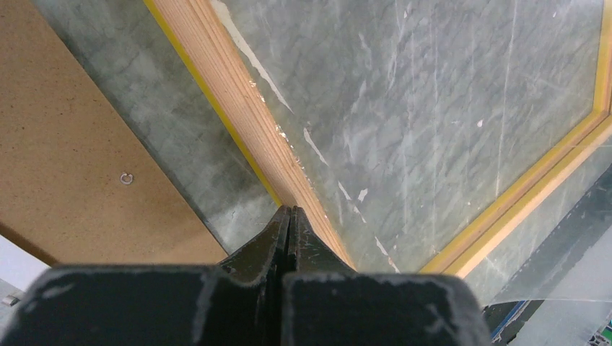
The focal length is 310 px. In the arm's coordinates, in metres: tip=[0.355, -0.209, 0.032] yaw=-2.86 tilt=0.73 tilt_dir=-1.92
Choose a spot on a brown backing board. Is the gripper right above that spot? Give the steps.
Brown backing board: at (79, 218)
Where the gripper would land: (279, 200)
Error right in the image: about -0.086 m
Error up in the image: about 0.008 m, ignoring height (the point only appears below the landing spot because of the viewpoint)
Image right, in the arm's axes = (cos(yaw), sin(yaw)) = (cos(-2.86), sin(-2.86)) = (-0.961, -0.278)
Image up, in the arm's axes = (-sin(yaw), cos(yaw)) = (0.278, -0.961)
Move = error right * image right + error up * image up = -0.086 * (-0.961, -0.278) + 0.008 * (0.278, -0.961) = (0.085, 0.016) m
Target = tip + move = (0.355, -0.209) + (0.085, 0.016) = (0.440, -0.193) m
Distance to move = sqrt(0.085^2 + 0.016^2) = 0.086 m
Lined up (within 0.02 m)? 0.086 >= 0.02, so no
